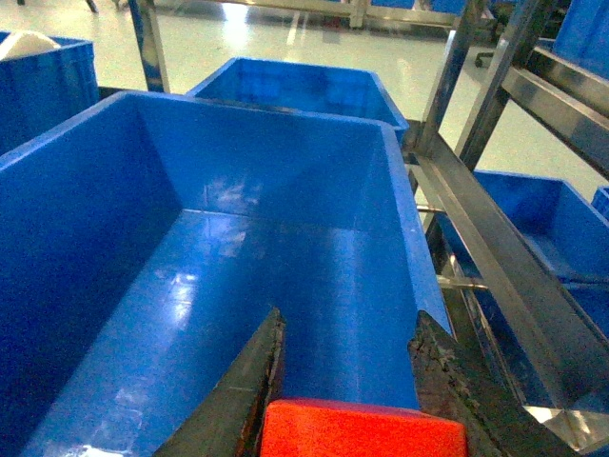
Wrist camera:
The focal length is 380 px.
[request] Distance from the point at x=108, y=109 to the magnetic block near x=362, y=431 in mm?
[reply] 489 mm
[request] Distance from the point at x=273, y=300 to the large deep blue thick-rimmed bin near x=239, y=258 in mm?
[reply] 88 mm
[request] Distance from the point at x=418, y=175 to the point at x=395, y=130 in mm?
[reply] 416 mm
[request] Distance from the point at x=203, y=426 to the point at x=131, y=128 in mm?
[reply] 511 mm
[request] What distance is the large deep blue thick-rimmed bin near x=239, y=258 from the camera at in mm?
[reply] 508 mm
[request] Depth to the point at x=395, y=130, please. Use mm.
[reply] 513 mm
[request] From the camera, how far is the magnetic block near x=362, y=431 in mm?
[reply] 62 mm
[request] Find the depth of the point at x=131, y=128. Use mm.
[reply] 493 mm
